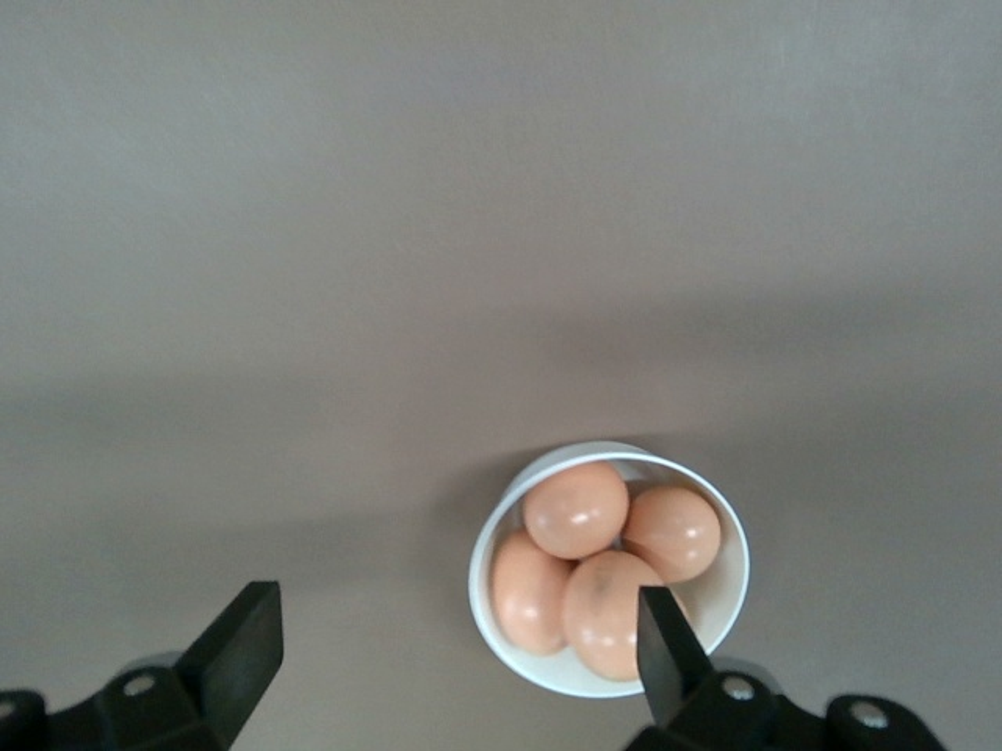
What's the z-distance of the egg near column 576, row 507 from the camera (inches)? It's about 9.5 in away.
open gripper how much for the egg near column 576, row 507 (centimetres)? I'd say 4.6 cm.
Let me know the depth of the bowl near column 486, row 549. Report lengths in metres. Depth: 0.265 m.
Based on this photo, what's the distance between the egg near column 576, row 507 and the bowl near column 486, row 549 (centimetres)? It comes to 5.0 cm.
